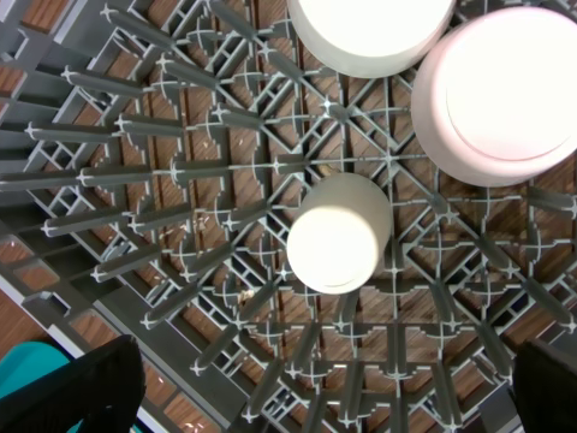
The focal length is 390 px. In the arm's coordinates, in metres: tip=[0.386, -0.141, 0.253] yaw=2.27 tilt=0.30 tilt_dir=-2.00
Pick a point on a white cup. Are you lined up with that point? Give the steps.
White cup: at (511, 85)
Going straight down, the gripper lands at: (360, 236)
Error right in the image ≈ 0.085 m
Error up in the image ≈ 0.089 m
Image right, in the arm's axes = (cos(yaw), sin(yaw)) = (cos(2.27), sin(2.27)) = (-0.644, 0.765)
Image up, in the arm's axes = (-sin(yaw), cos(yaw)) = (-0.765, -0.644)
Move = error right × image right + error up × image up = 0.085 × (-0.644, 0.765) + 0.089 × (-0.765, -0.644) = (-0.123, 0.008) m
Target = tip + move = (0.386, -0.141) + (-0.123, 0.008) = (0.263, -0.133) m
Distance to move = √((-0.123)² + 0.008²) = 0.123 m
Lined up (within 0.02 m)? 0.123 ≥ 0.02, so no
